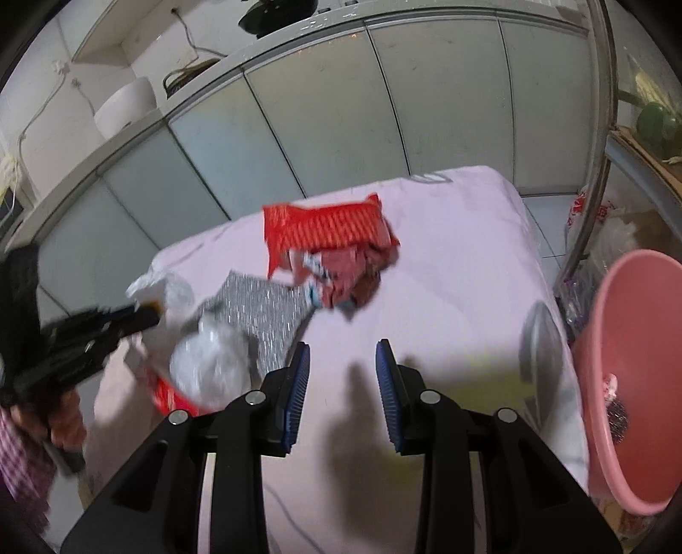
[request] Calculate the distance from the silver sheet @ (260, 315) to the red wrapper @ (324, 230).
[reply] around 9.3 cm
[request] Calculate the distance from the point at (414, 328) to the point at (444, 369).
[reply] around 3.6 cm
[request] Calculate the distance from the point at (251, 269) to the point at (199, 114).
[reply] around 82.4 cm
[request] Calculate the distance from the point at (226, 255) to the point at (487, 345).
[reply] around 28.8 cm
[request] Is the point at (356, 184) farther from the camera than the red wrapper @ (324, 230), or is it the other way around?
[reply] the point at (356, 184)
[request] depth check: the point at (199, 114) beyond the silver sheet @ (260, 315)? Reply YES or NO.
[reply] YES
